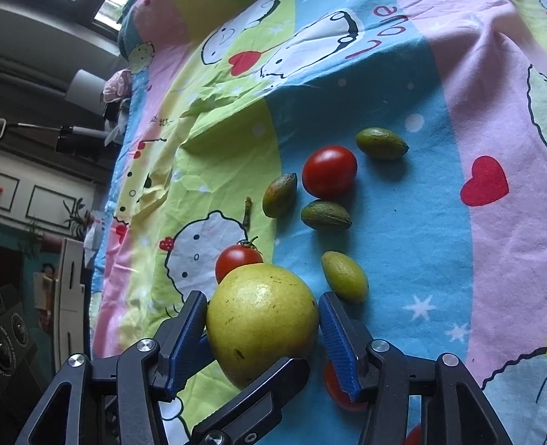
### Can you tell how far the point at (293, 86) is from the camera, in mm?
150

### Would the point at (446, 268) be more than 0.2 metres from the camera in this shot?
Nope

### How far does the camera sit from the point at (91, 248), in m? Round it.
0.83

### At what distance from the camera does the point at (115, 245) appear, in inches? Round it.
13

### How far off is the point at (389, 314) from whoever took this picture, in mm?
108

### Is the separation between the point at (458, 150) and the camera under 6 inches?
Yep

